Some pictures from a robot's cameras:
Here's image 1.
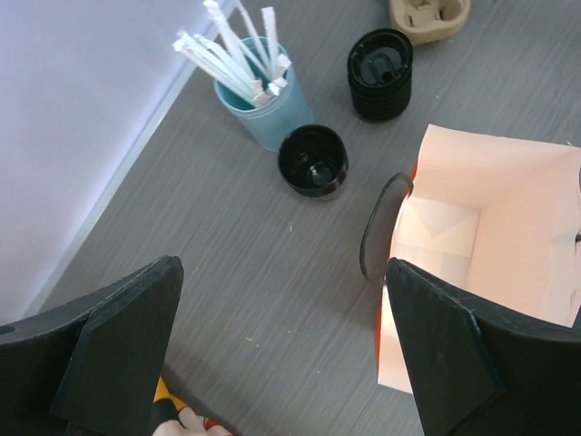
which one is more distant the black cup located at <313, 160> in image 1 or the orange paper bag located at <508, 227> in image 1 the black cup
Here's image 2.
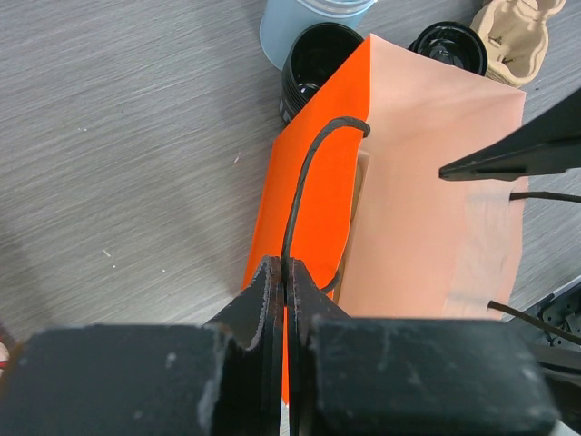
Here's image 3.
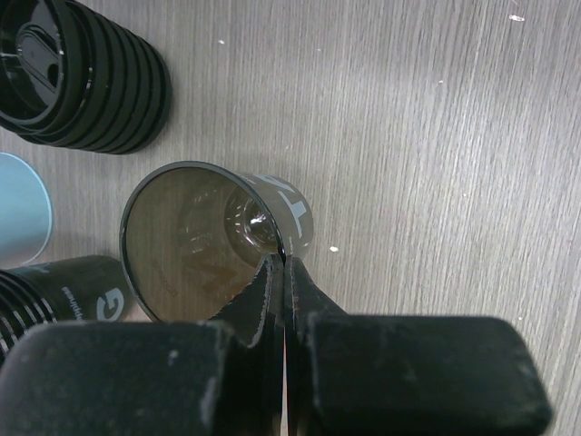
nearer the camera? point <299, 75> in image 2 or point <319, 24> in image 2 point <319, 24> in image 2
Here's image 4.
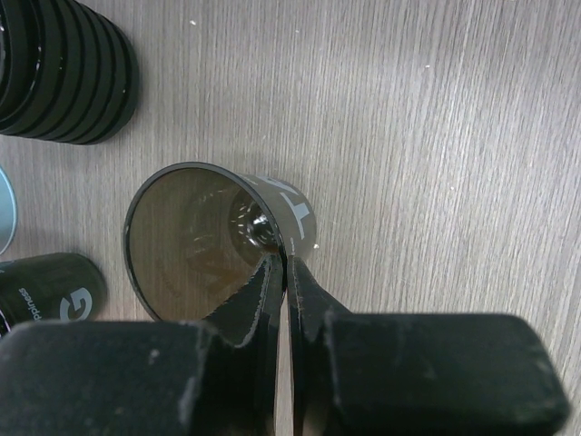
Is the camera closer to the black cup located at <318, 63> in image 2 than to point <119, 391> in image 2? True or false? false
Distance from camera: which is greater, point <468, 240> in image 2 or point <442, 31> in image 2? point <442, 31> in image 2
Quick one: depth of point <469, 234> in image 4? about 227 mm
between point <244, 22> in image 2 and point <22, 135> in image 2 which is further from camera point <244, 22> in image 2
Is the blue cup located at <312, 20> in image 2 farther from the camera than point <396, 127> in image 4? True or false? true
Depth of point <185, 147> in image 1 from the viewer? about 649 mm
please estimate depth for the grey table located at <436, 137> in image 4 about 221 mm
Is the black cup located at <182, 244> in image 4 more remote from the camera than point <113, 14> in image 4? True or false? false
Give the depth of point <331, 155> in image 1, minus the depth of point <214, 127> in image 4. 259 mm
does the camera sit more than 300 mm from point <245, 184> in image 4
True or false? false
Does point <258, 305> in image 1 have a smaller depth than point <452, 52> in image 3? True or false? false
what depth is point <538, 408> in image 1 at about 63 mm
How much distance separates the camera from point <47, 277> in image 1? about 682 mm
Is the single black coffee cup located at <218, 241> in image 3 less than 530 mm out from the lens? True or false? true
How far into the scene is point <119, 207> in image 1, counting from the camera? about 663 mm
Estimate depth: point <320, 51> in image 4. about 227 mm
